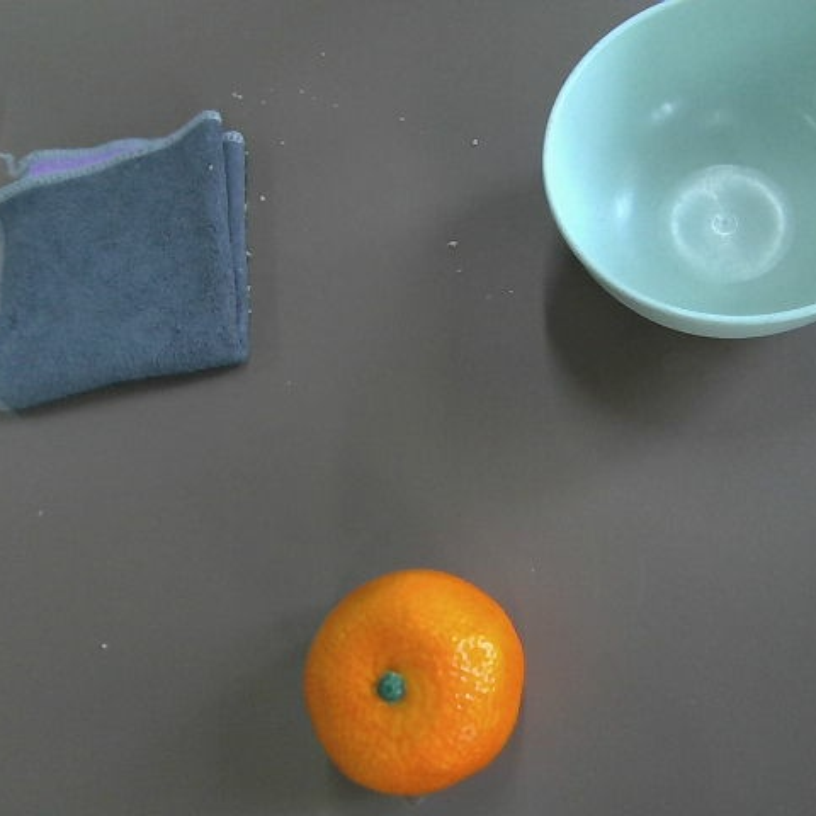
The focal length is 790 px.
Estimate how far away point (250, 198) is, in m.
0.370
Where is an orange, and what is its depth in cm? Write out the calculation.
Location: (417, 658)
Edges: (305, 682), (522, 682)
Apparent size = 522 - 305 = 217 px
Actual size ~ 6.9 cm
Distance = focal length * actual size / apparent size = 790 * 6.9 / 217 = 25.1 cm
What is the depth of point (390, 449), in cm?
32.2
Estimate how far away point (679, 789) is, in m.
0.266
